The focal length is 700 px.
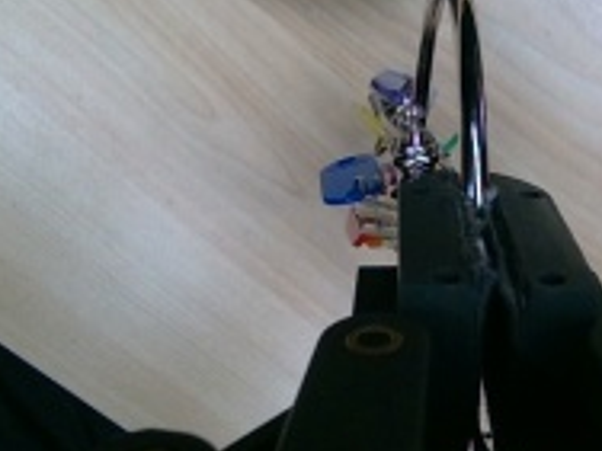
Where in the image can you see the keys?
[353, 183]

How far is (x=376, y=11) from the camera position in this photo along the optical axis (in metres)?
0.29

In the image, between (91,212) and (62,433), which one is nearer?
(91,212)

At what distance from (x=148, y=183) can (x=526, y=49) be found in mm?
173

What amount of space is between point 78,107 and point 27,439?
0.17 meters

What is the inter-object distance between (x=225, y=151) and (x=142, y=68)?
0.05m

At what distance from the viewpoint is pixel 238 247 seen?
0.31 m

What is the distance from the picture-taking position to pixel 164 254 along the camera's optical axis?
0.32 meters

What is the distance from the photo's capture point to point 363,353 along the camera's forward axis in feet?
0.23

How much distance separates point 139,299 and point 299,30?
0.444ft

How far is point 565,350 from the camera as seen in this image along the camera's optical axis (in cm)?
7.7

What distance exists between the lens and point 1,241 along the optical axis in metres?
0.32

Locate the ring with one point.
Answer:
(449, 78)

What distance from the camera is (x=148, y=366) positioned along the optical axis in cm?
32.5

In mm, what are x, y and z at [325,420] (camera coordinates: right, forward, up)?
(2, 63, -17)

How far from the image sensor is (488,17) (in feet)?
0.95

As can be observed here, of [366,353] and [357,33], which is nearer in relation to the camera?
[366,353]

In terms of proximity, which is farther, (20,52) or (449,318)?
(20,52)

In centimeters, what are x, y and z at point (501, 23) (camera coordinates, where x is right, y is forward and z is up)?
(8.7, 29.1, 8.8)
